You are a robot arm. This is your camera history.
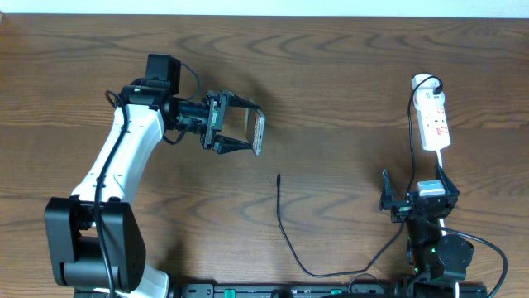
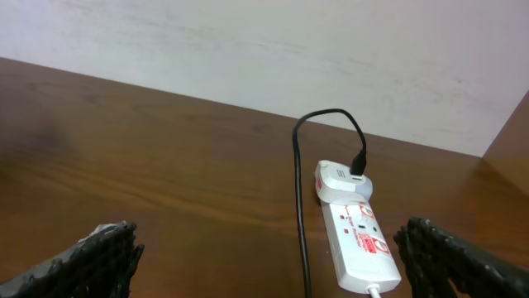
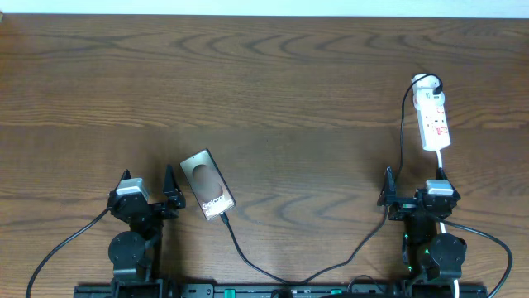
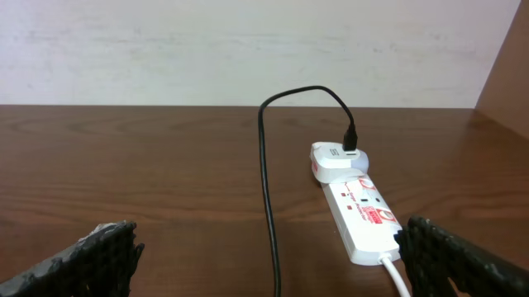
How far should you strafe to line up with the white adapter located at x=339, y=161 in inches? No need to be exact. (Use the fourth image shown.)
4 to the right
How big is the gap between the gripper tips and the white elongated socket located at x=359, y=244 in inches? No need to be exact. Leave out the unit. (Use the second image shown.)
9
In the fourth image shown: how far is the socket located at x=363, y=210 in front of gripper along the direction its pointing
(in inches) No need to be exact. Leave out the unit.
7
